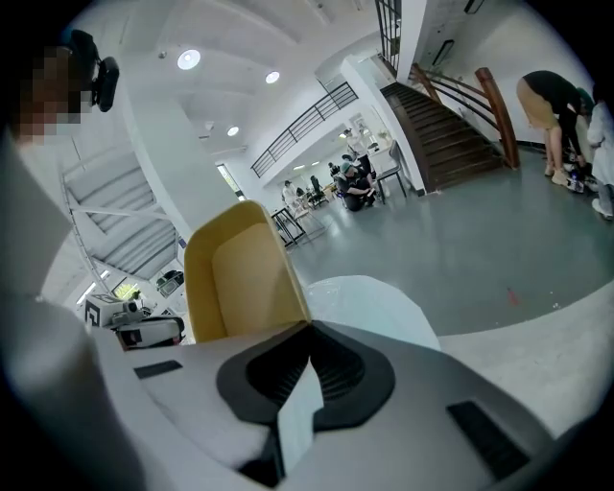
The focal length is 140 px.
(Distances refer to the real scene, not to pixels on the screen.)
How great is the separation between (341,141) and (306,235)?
5.631 meters

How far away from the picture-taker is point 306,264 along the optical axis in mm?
1886

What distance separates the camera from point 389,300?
0.334m

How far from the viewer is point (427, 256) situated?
87.2 centimetres

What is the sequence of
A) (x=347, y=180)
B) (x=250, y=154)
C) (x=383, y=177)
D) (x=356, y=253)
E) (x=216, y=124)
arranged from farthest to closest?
1. (x=250, y=154)
2. (x=216, y=124)
3. (x=347, y=180)
4. (x=383, y=177)
5. (x=356, y=253)

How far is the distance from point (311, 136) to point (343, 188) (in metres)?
4.148

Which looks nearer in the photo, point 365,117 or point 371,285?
point 371,285

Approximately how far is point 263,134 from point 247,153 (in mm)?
1234

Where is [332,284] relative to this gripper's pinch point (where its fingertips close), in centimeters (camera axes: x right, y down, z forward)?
(8.9, 8.3, 40.5)

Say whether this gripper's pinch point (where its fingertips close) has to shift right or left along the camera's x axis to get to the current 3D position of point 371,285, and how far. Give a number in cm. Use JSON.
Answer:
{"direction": "right", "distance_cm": 19.5}

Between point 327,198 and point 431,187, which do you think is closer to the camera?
point 431,187

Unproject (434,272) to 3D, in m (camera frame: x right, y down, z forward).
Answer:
(0.784, 0.164, 0.740)

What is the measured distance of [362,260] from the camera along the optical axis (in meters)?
1.309

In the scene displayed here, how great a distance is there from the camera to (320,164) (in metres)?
6.546

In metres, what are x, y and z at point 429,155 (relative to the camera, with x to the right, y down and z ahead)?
(1.894, -1.447, 1.672)

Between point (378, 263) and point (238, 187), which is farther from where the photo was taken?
point (238, 187)

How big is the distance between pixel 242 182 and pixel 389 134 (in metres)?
5.821

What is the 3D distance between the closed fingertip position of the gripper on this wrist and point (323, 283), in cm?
44.9

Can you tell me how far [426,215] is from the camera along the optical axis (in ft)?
4.091

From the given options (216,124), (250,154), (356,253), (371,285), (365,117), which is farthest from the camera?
(250,154)

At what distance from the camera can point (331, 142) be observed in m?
5.459

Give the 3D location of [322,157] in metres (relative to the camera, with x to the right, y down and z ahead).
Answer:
(0.645, -4.418, 6.479)

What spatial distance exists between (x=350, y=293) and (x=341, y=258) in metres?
1.136

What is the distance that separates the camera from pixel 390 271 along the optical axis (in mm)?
982

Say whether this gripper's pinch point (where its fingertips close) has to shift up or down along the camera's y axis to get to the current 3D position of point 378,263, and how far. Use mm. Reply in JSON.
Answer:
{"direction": "down", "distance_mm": 84}

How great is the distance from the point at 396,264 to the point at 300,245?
1.805m

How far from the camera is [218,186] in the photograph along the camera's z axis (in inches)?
20.90
